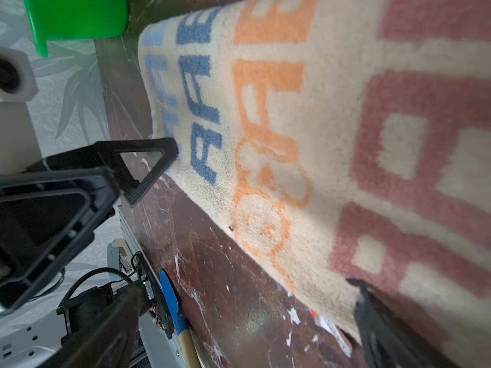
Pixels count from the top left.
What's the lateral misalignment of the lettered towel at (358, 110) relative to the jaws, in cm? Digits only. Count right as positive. 3.9
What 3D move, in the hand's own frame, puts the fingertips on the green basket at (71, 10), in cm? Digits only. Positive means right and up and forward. -18.0, 13.2, 22.0
